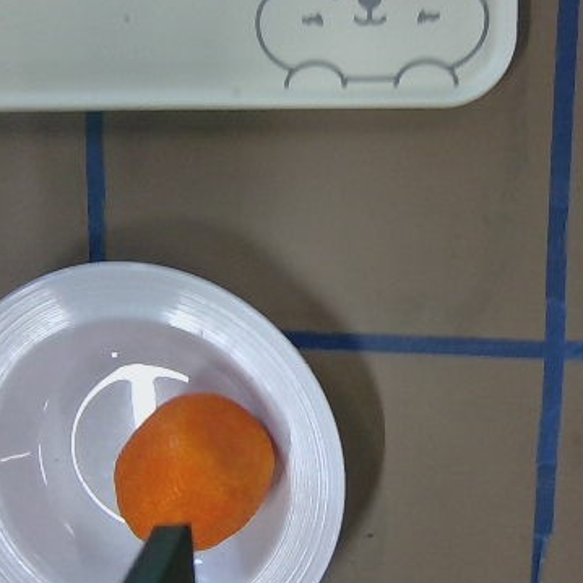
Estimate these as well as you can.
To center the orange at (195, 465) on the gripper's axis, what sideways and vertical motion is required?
93 millimeters left / 59 millimeters down.
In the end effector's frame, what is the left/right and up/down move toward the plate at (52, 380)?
181 millimeters left / 31 millimeters down.
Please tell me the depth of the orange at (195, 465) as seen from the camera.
361 millimeters.
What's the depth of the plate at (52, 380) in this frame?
408 millimeters.
